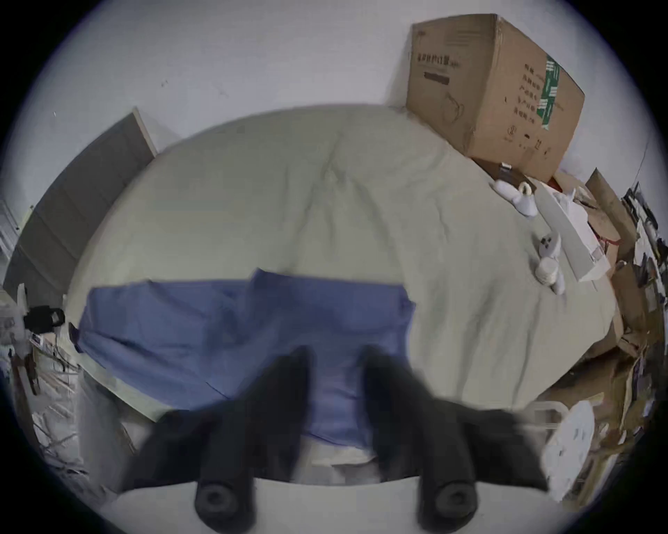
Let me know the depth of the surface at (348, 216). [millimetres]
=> Close to 305 millimetres.
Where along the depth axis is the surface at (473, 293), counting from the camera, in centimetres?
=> Somewhere near 22.6 centimetres.
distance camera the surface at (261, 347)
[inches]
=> Maybe 7.7 inches.
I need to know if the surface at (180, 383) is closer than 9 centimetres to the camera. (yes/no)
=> no
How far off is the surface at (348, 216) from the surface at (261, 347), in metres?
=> I get 0.225 metres.
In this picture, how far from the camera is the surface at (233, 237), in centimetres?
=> 29.6 centimetres.
